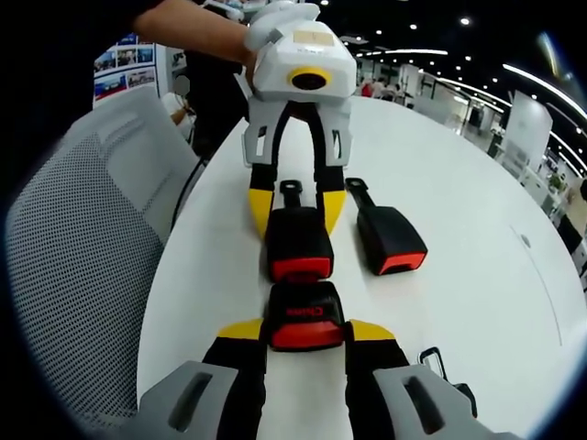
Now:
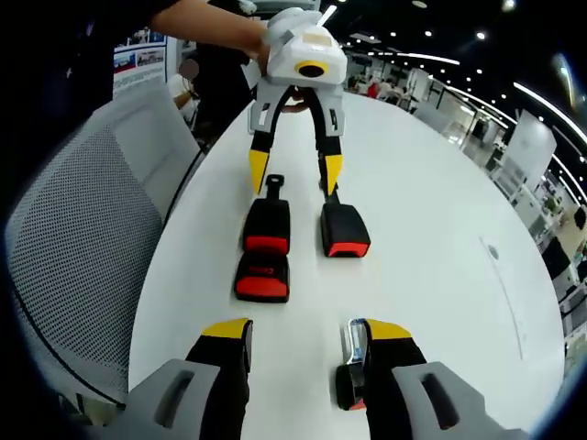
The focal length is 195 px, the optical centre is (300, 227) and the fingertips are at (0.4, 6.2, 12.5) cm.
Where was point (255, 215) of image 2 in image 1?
[276, 232]
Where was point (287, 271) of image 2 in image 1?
[339, 305]
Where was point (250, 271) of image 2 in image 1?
[290, 316]
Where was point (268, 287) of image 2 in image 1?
[318, 333]
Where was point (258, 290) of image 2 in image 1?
[302, 338]
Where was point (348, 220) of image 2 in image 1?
[395, 227]
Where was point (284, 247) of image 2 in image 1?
[325, 269]
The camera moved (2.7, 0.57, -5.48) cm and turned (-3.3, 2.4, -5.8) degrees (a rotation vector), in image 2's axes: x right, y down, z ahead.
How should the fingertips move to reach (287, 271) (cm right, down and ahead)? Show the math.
Match in image 1: (339, 305)
Lens distortion: small
Corrected for the turn = (339, 305) rotated by (3.3, -2.4, 5.8) degrees = (323, 295)
Shift in x = 323 − 287 = 36 px
Pixels from centre = 323 − 300 = 23 px
Depth = (focal length × move right − pixels from centre × move ahead) ÷ shift = (195 × 2.7 − 23 × (-5.48)) ÷ 36 = (526.5 − (-126.04)) ÷ 36 = 652.54 ÷ 36 = 18.1 cm
Right of the camera = (x − centre x) × depth ÷ focal length = (287 − 300) × 18.1 ÷ 195 = -1.2 cm
Down from the camera = (y − centre y) × depth ÷ focal length = (271 − 227) × 18.1 ÷ 195 = 4.1 cm
From the fingertips = (right, down, depth) − fingertips = (-1.2, 4.1, 18.1) − (0.4, 6.2, 12.5) = (-1.6, -2.1, 5.6) cm
If I closed now, would that point be between the fingertips? no
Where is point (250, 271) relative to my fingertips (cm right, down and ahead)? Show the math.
Match in image 1: (290, 316)
Lens distortion: small
Corrected for the turn = (290, 316) rotated by (3.3, -2.4, 5.8) degrees = (274, 301)
Shift in y = 301 − 271 = 30 px
Pixels from centre = 301 − 227 = 74 px
Depth = (focal length × move down − pixels from centre × move ahead) ÷ shift = (195 × 0.57 − 74 × (-5.48)) ÷ 30 = (111.15 − (-405.52)) ÷ 30 = 516.67 ÷ 30 = 17.2 cm
Right of the camera ≈ -4.6 cm
Down from the camera ≈ 4.1 cm
From the fingertips = (right, down, depth) − fingertips = (-4.6, 4.1, 17.2) − (0.4, 6.2, 12.5) = (-5.0, -2.1, 4.7) cm
If I closed now, would that point be between the fingertips? no
